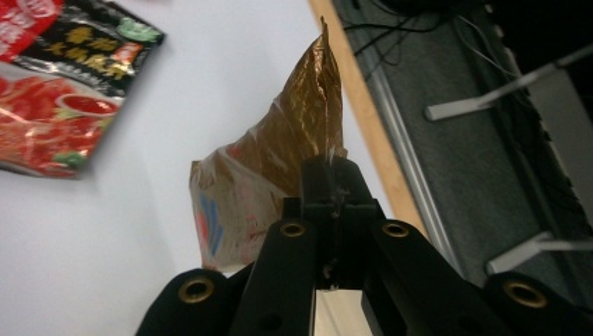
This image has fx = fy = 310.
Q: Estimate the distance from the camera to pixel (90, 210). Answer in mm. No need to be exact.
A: roughly 306 mm
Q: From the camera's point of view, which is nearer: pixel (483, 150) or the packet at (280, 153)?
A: the packet at (280, 153)
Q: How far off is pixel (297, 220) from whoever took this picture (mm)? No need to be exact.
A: roughly 77 mm
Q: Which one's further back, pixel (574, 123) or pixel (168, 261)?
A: pixel (574, 123)
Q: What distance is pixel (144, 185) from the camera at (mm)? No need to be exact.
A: roughly 330 mm
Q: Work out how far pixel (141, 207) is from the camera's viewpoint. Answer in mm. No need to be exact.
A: roughly 324 mm
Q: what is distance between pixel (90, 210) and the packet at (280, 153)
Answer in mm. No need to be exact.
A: roughly 269 mm
